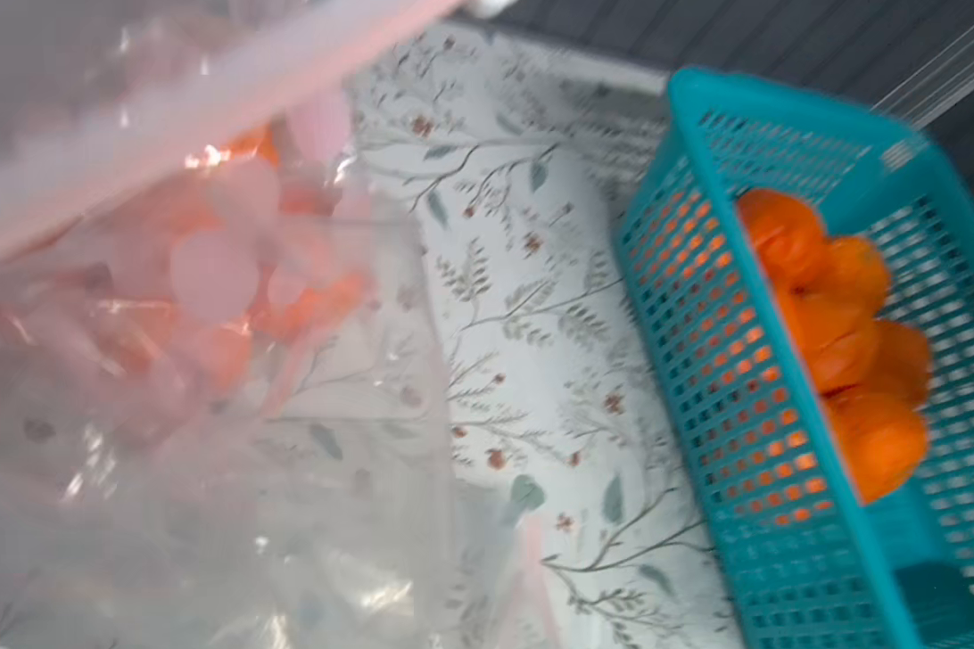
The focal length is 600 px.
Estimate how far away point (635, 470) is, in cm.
35.8
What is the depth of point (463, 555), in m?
0.297
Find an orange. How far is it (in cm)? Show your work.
Position in the image: (782, 222)
Opposite edges: (765, 189), (810, 279)
Apparent size = sqrt((810 - 765)^2 + (279 - 189)^2) = 101 px
True size ≈ 6.5 cm
Depth = focal length * true size / apparent size = 600 * 6.5 / 101 = 38.6 cm
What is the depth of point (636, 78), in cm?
52.9
